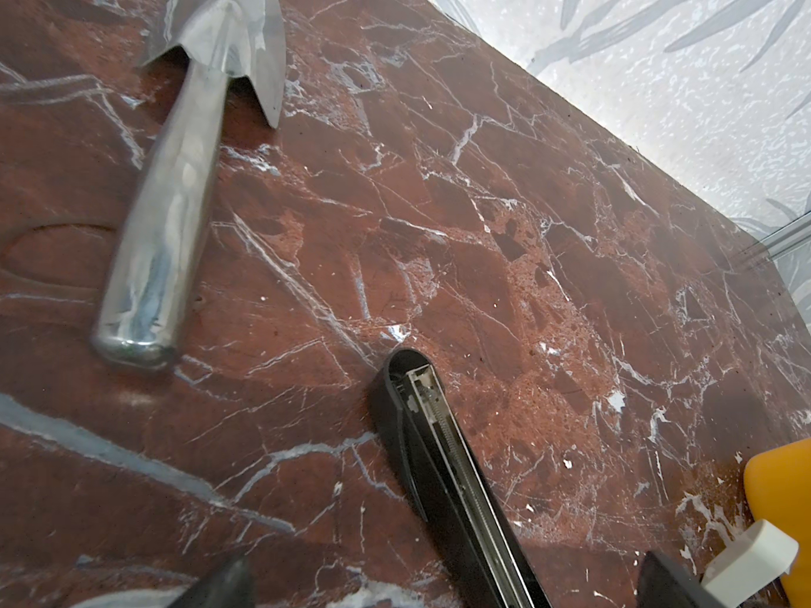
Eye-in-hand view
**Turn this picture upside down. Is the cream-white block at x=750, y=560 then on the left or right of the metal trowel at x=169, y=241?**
left

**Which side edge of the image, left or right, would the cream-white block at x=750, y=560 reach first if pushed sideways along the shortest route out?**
right

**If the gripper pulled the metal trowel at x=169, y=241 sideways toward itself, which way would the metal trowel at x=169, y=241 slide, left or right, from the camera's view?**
right

